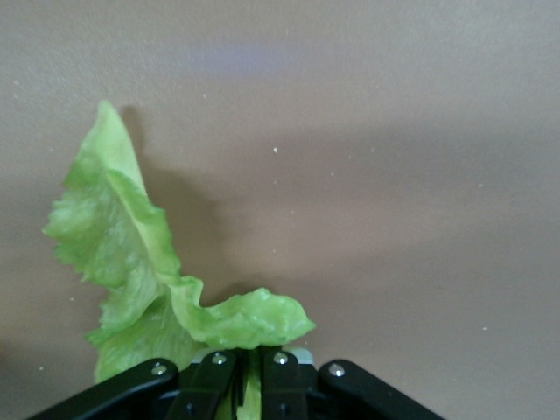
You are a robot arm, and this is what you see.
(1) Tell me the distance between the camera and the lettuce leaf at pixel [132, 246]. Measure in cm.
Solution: Around 13.4 centimetres.
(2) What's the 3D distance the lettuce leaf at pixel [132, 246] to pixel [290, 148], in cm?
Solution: Around 7.4 centimetres.
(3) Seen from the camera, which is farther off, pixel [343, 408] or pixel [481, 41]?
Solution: Pixel [481, 41].
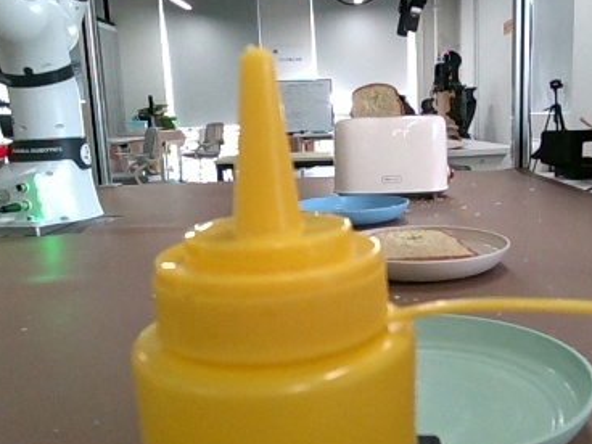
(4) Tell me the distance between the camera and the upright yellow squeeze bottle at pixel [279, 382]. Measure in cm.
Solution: Around 8.8 centimetres.
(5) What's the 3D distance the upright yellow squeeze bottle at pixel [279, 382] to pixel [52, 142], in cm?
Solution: Around 107.2 centimetres.
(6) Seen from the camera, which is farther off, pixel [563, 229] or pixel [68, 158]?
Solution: Pixel [68, 158].
